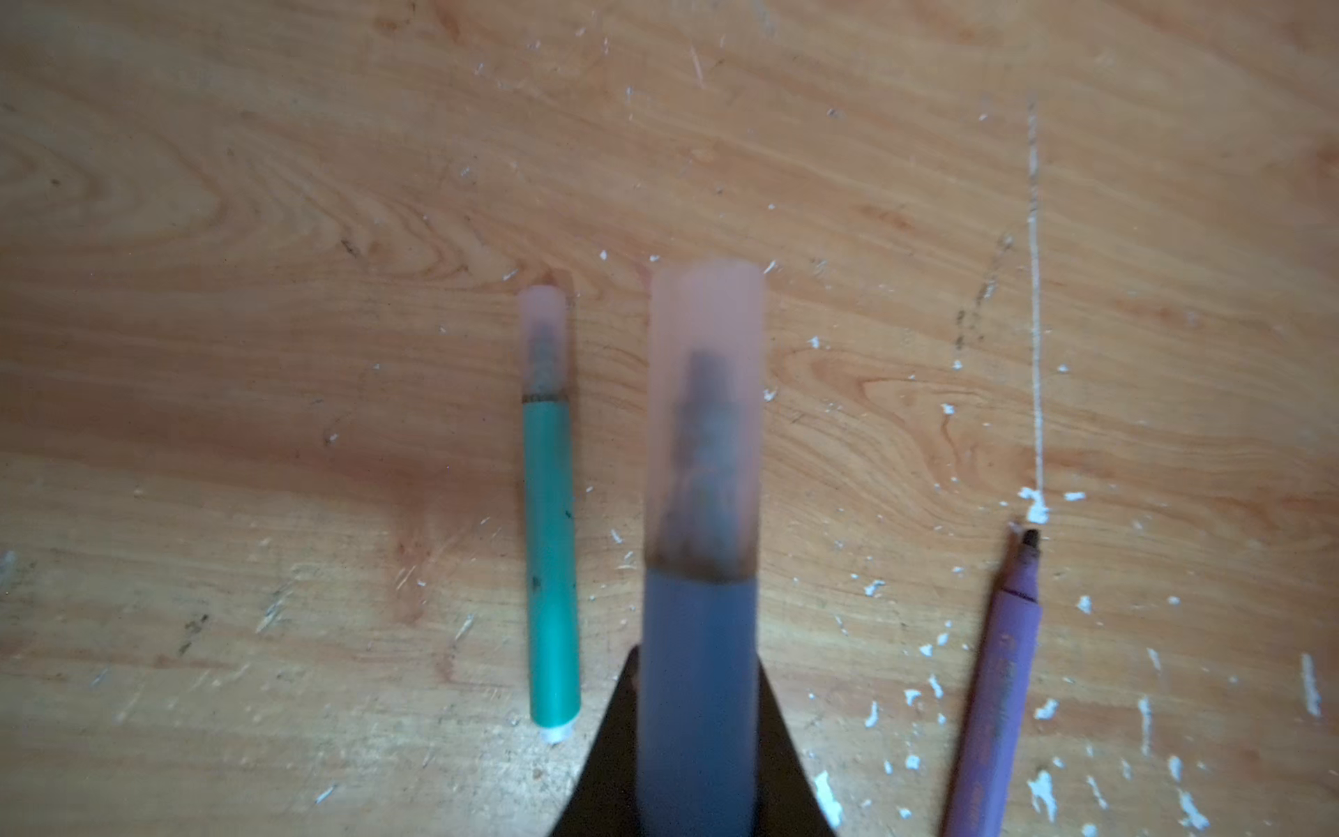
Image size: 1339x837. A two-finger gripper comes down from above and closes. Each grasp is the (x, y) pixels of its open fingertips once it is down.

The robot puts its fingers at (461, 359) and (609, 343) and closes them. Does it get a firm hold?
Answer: No

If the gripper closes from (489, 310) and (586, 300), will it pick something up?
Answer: No

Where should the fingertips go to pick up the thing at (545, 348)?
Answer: [[493, 498], [607, 490]]

